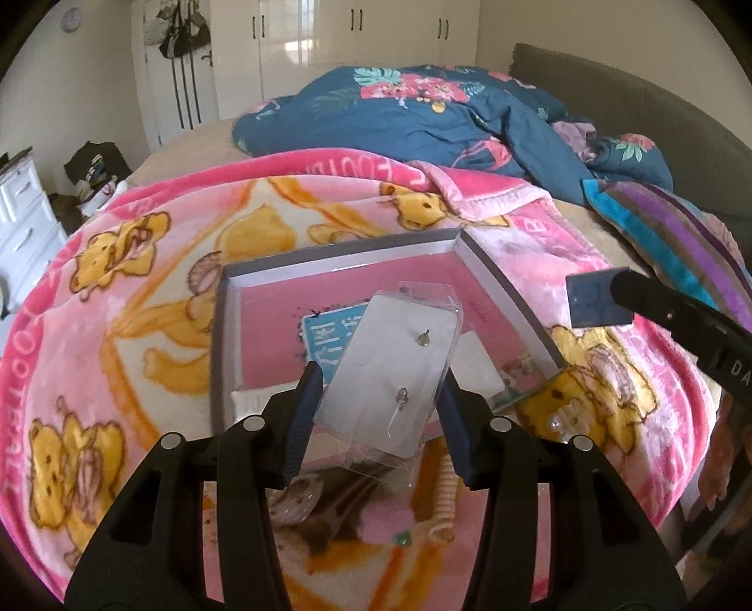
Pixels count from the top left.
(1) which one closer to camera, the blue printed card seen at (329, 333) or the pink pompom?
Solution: pink pompom
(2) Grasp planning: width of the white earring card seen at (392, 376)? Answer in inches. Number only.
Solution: 1.5
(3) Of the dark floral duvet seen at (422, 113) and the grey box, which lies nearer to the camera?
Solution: grey box
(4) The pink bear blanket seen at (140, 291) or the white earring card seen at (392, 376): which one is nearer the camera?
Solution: white earring card
